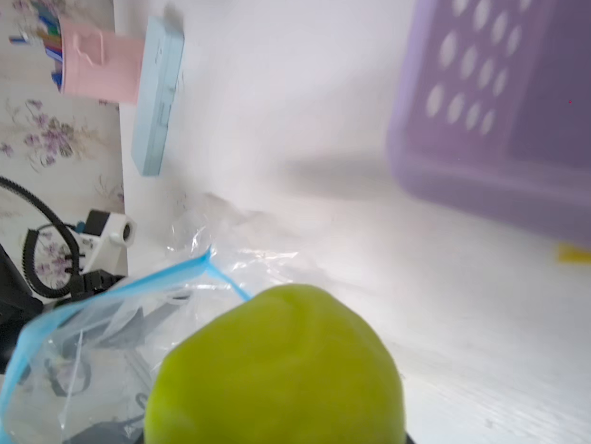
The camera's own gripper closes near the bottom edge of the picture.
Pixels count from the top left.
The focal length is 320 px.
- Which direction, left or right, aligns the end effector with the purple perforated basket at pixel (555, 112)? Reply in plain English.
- To center on the purple perforated basket at pixel (555, 112), the arm must translate right.
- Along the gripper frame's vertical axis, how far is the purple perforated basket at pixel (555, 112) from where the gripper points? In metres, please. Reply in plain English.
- The up/down offset of the purple perforated basket at pixel (555, 112) from the tool axis, in the tool frame, is 0.075 m up.
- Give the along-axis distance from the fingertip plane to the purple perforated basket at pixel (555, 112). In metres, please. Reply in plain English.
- The approach depth from the fingertips to the purple perforated basket at pixel (555, 112) is about 0.081 m.
